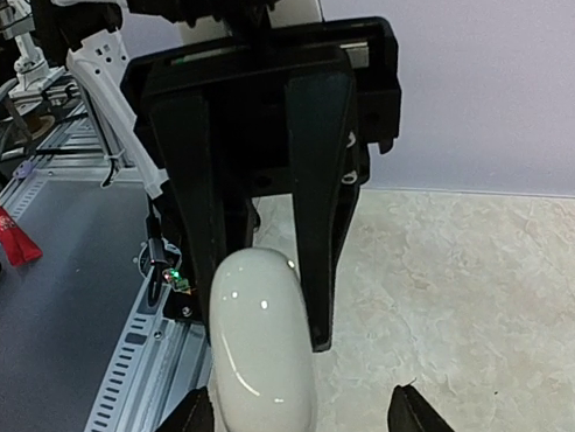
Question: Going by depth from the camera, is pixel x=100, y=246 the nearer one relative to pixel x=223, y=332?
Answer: No.

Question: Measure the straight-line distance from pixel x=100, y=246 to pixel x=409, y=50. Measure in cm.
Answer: Roughly 53.8 cm.

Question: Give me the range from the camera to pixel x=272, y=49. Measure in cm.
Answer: Roughly 12.5 cm.

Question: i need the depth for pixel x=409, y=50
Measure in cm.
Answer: Roughly 49.3 cm.

